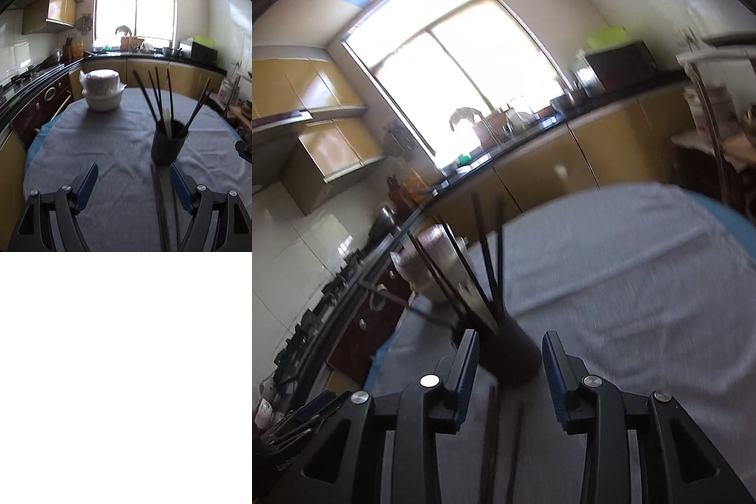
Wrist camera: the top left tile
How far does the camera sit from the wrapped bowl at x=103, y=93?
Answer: 43 centimeters.
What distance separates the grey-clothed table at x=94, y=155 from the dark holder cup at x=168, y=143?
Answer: 20 centimeters.
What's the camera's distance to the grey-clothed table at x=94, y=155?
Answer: 32 centimeters.
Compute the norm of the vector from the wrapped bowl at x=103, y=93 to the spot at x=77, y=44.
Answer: 139 centimeters.
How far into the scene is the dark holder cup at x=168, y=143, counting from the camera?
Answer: 24 centimeters.
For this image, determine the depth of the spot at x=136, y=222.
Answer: 18 centimeters.
